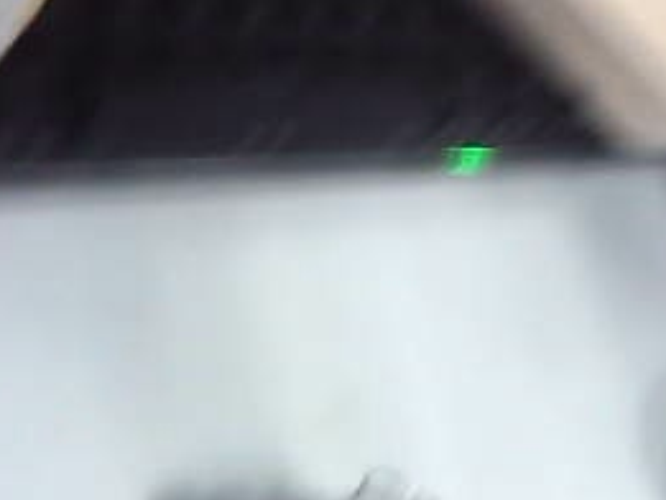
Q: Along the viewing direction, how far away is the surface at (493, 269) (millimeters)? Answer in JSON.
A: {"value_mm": 397}
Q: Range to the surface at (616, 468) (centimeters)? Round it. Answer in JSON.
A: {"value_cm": 39}
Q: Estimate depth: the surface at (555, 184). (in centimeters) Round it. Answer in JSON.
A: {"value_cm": 43}
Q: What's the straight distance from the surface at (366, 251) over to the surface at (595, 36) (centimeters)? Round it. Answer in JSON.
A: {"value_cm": 10}
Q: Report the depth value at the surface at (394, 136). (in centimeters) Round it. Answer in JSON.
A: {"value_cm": 36}
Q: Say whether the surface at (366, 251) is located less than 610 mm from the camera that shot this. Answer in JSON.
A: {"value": true}
